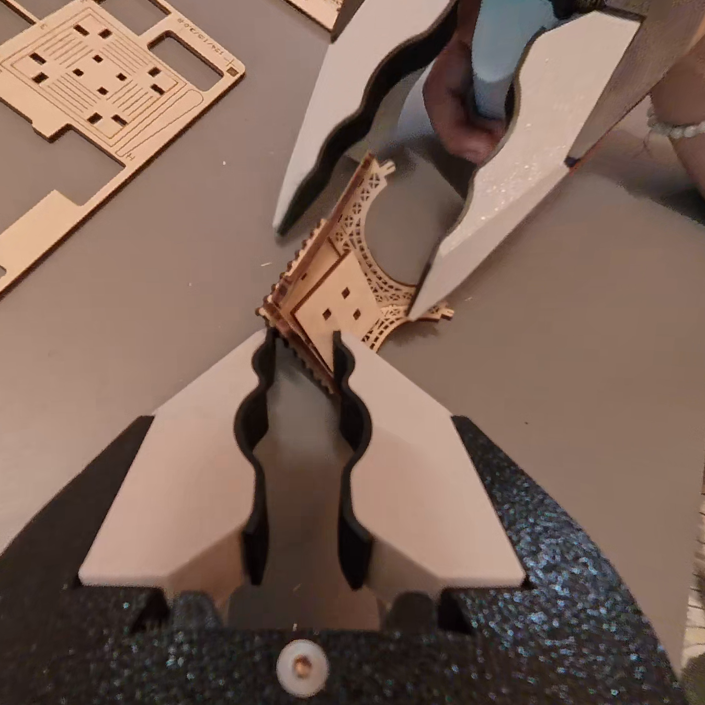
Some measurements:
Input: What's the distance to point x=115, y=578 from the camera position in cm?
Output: 5.7 cm
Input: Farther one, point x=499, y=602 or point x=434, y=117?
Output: Point x=434, y=117
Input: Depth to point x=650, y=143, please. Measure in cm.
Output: 32.6 cm
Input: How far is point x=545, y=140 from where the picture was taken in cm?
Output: 14.2 cm
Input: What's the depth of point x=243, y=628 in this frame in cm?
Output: 12.7 cm
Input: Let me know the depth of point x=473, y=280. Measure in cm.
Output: 21.7 cm
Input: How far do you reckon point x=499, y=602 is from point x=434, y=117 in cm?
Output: 21.0 cm
